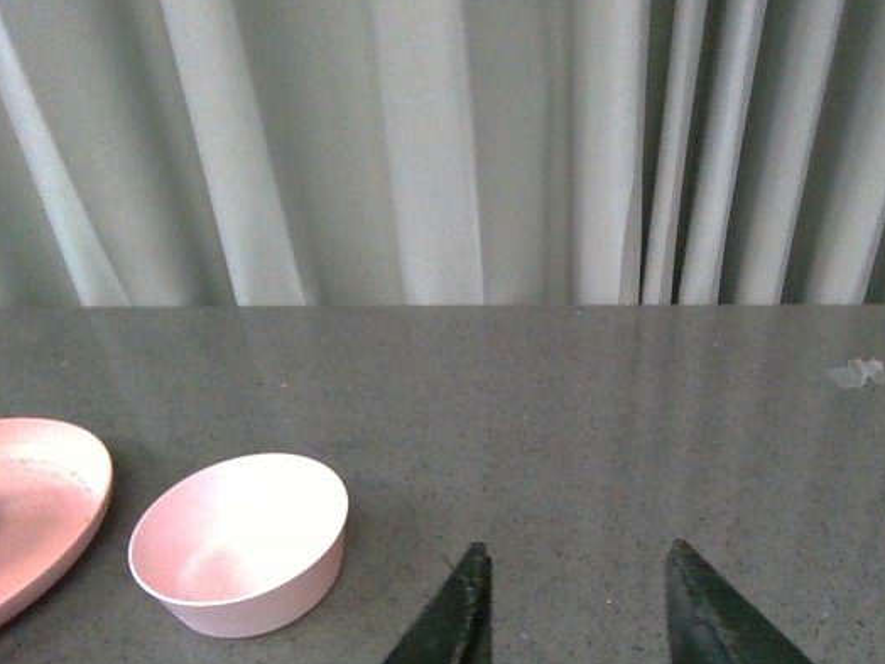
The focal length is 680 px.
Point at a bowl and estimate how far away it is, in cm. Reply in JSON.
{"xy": [237, 548], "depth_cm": 41.3}
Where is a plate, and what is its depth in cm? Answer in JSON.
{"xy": [48, 475], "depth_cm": 47.3}
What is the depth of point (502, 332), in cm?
66.7
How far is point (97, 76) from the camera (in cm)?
59.5
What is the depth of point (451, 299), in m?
0.719
